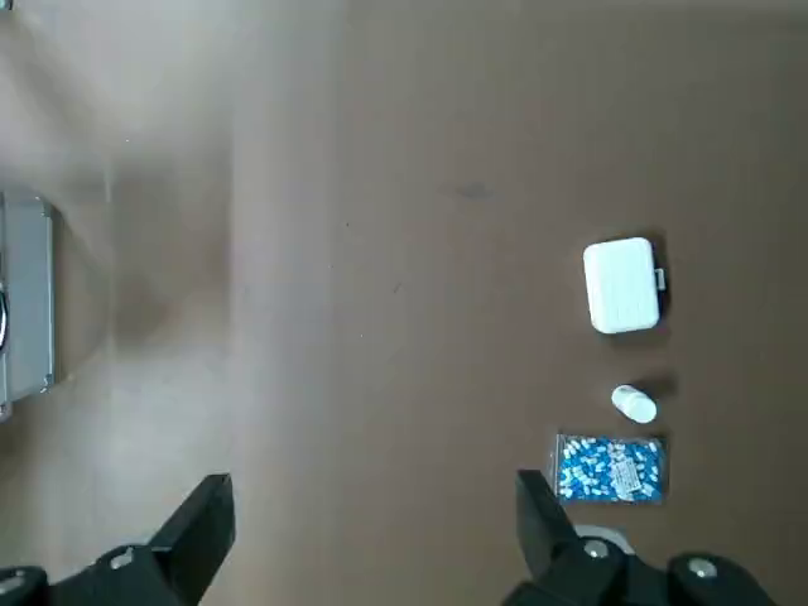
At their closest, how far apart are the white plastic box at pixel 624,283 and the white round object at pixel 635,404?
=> about 7.1 cm
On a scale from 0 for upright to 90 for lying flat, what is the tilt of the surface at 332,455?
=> about 90 deg
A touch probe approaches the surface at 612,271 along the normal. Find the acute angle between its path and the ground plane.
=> about 83 deg
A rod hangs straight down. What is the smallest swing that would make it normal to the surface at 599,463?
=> about 4 deg
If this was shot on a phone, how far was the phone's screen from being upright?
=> about 85 deg
